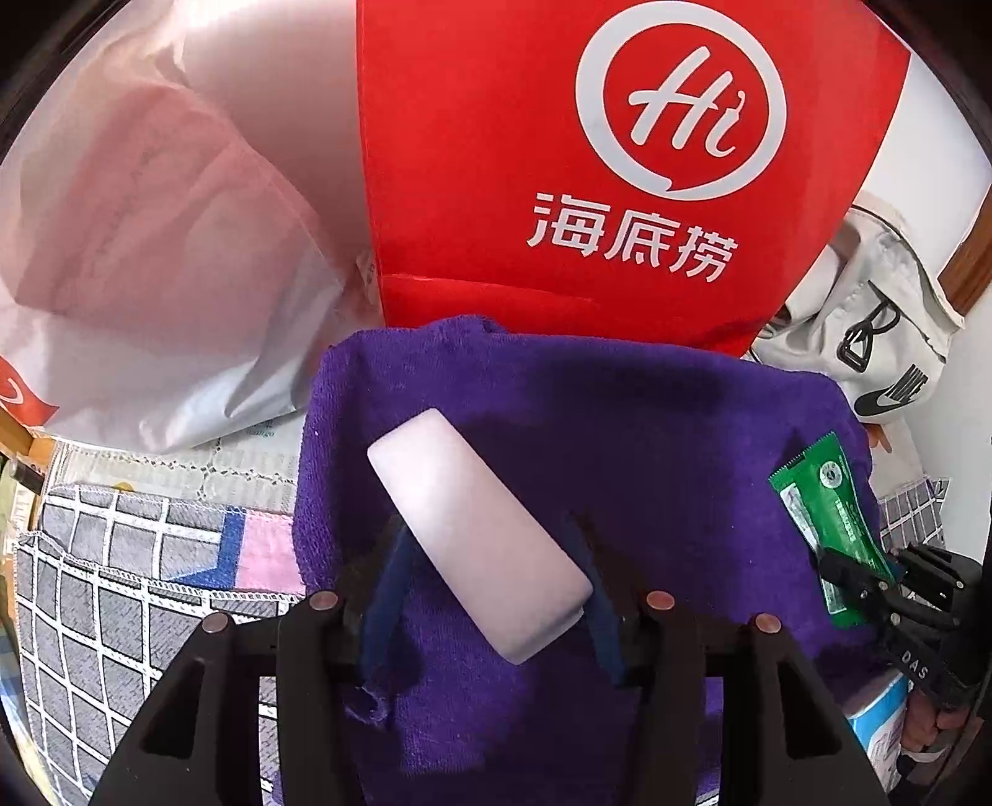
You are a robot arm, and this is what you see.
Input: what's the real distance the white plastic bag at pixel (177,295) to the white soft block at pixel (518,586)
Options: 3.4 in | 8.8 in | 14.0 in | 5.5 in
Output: 5.5 in
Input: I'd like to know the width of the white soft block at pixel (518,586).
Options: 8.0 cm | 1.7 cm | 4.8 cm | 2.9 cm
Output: 2.9 cm
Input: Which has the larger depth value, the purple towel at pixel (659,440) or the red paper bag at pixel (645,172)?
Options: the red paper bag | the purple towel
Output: the purple towel
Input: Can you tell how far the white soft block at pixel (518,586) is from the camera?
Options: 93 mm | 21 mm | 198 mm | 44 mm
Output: 93 mm
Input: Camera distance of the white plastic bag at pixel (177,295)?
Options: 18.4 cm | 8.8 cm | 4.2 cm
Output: 8.8 cm
